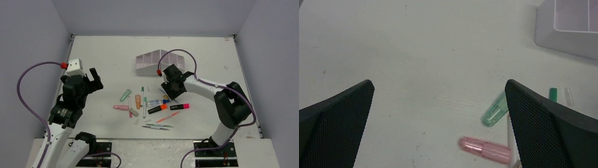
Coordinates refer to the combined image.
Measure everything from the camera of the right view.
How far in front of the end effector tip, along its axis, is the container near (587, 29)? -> 19.3 centimeters
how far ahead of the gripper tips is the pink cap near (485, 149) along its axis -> 4.6 centimeters
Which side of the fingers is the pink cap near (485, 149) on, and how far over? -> 6.7 centimeters to the right
